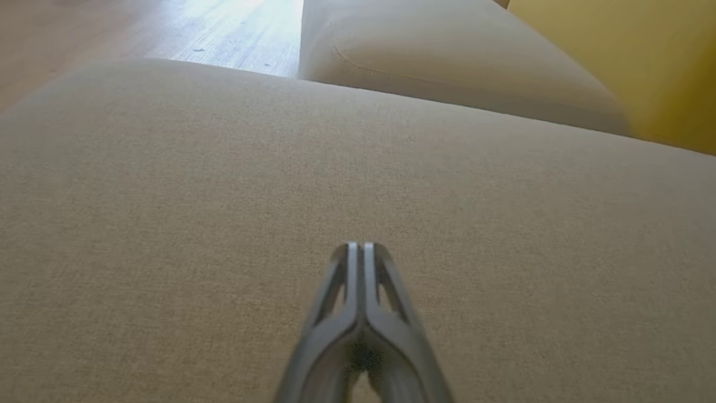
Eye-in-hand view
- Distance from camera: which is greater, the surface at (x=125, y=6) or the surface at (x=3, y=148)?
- the surface at (x=125, y=6)
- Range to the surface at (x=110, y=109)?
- roughly 363 millimetres
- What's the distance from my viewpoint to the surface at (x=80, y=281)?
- roughly 223 millimetres
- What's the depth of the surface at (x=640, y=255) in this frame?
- roughly 321 millimetres
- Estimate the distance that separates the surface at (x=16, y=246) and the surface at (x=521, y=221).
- roughly 314 millimetres
